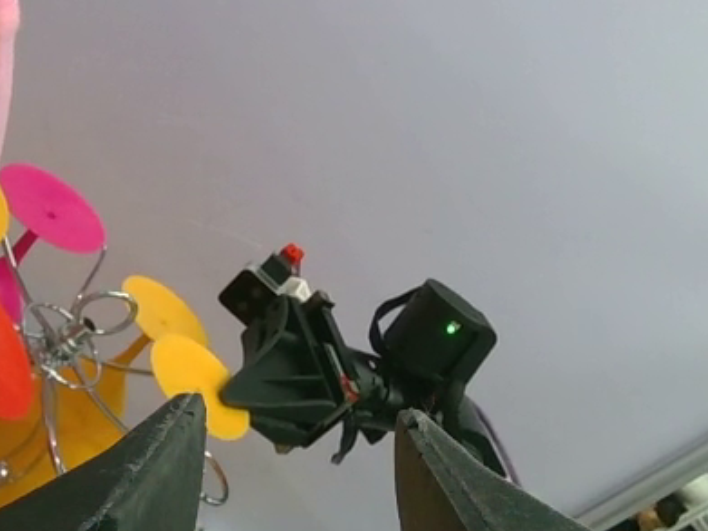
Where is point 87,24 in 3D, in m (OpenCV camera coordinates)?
(-0.319, -0.288, 0.844)

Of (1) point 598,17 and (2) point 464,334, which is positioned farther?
(1) point 598,17

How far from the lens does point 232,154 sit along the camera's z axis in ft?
2.859

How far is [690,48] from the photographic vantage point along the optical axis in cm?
83.8

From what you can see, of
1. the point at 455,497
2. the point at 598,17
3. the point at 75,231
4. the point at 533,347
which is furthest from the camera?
the point at 533,347

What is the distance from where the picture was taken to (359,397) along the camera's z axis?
20.12 inches

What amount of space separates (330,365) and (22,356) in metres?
0.221

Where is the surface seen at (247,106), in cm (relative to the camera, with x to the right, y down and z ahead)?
(-13.0, -19.0, 86.0)

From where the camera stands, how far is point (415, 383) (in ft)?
1.831

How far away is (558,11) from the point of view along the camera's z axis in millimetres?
833

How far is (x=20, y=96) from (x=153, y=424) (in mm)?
867

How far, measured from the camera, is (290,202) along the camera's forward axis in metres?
0.882

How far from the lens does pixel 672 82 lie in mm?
845

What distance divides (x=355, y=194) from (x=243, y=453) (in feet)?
1.261

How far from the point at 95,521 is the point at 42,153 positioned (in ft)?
2.928

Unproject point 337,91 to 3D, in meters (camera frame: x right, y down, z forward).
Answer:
(-0.021, -0.204, 0.855)

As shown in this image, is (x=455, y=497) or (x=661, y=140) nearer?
(x=455, y=497)

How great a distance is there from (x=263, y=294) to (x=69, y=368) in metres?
0.200

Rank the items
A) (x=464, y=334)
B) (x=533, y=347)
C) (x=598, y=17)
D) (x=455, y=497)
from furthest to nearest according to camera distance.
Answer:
(x=533, y=347) > (x=598, y=17) > (x=464, y=334) > (x=455, y=497)

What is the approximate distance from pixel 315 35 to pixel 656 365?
0.584 meters

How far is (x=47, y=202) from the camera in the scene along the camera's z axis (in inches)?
17.24

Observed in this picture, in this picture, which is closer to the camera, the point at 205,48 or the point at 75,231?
the point at 75,231

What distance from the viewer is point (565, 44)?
84.0 centimetres
